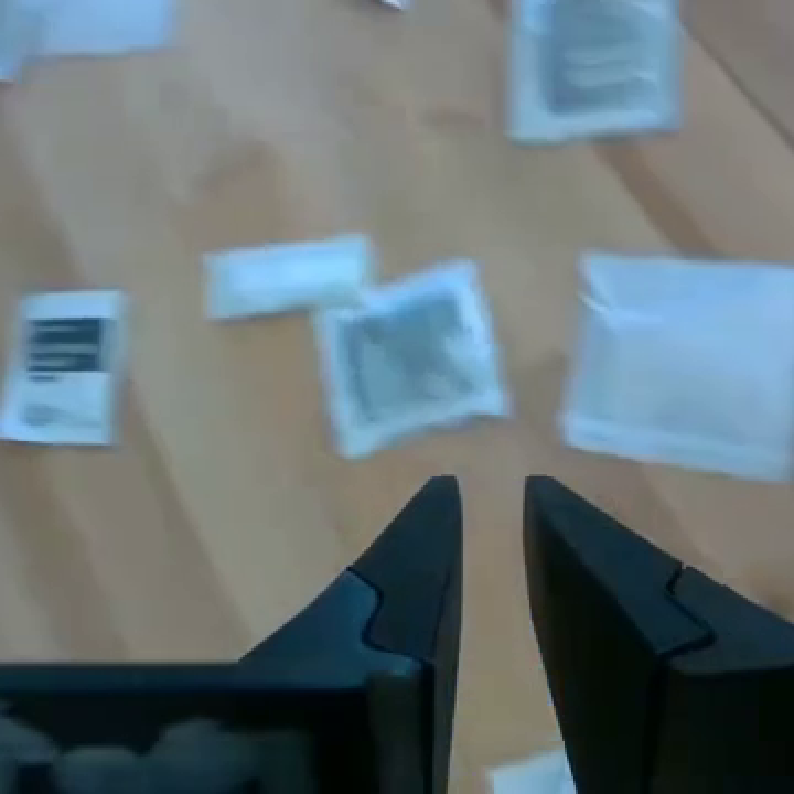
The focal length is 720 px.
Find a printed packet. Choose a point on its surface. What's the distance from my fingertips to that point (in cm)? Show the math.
Where the fingertips would meet: at (508, 514), depth ≈ 10.9 cm
Printed packet: at (413, 356), depth ≈ 23.0 cm
Ahead = object depth - fingertip depth = 23.0 - 10.9 = 12.1 cm
Right of the fingertips ≈ -1.8 cm
Down from the fingertips ≈ -3.0 cm
Straight-line distance = sqrt(ahead^2 + right^2 + down^2) = sqrt(12.1^2 + (-1.8)^2 + (-3.0)^2) = 12.6 cm
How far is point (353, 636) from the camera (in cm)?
6.1
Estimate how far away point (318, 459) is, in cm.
23.4
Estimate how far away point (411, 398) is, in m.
0.228
